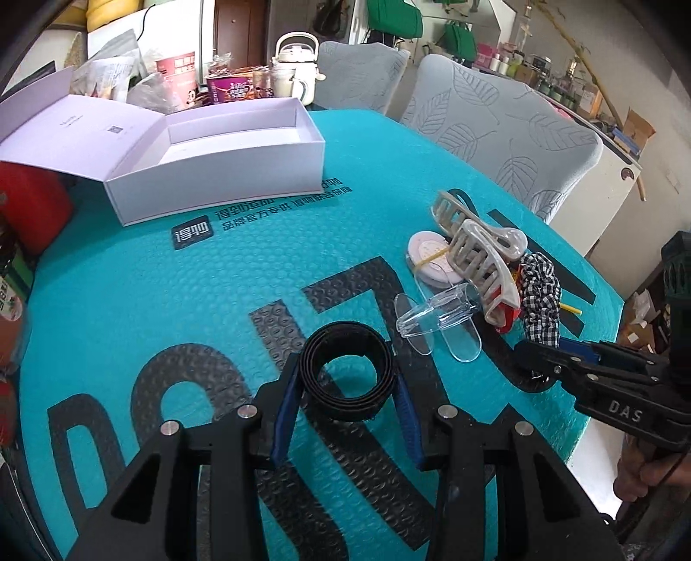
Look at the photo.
The surface at (150, 301) vs the surface at (204, 182), which is nearer the lens? The surface at (150, 301)
The surface at (332, 398) vs the surface at (397, 149), which is nearer the lens? The surface at (332, 398)
The surface at (448, 166) vs the surface at (279, 420), which is nearer the lens? The surface at (279, 420)
From where this photo was taken, how far away is the surface at (304, 474) (centimetres)? 11.0 cm
What is the distance between the surface at (279, 420) and the surface at (397, 149), measured point to point (centimetres)? 38.9 cm
What's the 3D distance the surface at (332, 398) to the surface at (204, 182) (centimetres)? 21.8 cm
